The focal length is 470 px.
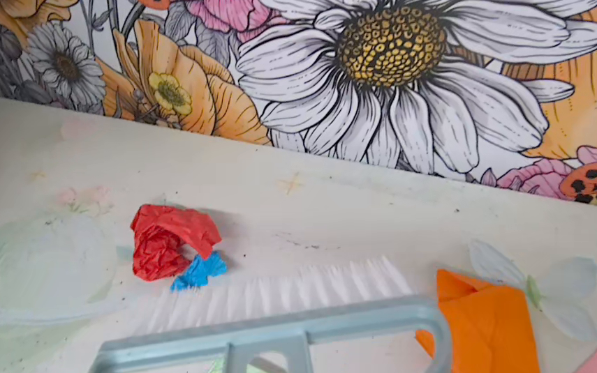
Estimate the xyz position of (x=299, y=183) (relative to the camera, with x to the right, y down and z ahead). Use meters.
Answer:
(-0.001, -0.001, 0.525)

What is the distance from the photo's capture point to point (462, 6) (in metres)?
0.413

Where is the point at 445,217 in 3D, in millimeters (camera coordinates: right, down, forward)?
(142, 30, 474)

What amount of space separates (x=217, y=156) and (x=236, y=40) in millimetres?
131

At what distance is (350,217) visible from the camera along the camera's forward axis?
48.4 centimetres

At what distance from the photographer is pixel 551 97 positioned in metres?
0.438

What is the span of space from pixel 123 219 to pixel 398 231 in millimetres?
294

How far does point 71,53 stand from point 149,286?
13.85 inches

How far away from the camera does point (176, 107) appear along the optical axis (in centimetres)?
61.3

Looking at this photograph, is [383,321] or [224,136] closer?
[383,321]

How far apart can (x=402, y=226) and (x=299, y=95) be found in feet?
0.580

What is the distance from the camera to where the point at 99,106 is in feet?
2.194

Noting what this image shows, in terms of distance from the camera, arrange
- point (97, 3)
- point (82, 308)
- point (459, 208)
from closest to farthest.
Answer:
point (82, 308) < point (459, 208) < point (97, 3)

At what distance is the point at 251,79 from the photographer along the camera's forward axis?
0.539 meters

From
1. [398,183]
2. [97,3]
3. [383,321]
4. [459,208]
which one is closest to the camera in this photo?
[383,321]

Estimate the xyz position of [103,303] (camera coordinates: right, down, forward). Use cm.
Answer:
(-18.7, 10.5, 43.4)

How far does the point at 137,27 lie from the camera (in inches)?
21.68

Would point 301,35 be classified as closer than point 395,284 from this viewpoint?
No

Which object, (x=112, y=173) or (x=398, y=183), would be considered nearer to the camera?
(x=398, y=183)

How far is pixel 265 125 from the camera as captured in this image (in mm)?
578

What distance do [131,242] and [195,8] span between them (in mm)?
245

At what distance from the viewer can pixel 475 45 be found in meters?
0.430

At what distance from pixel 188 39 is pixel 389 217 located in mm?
293
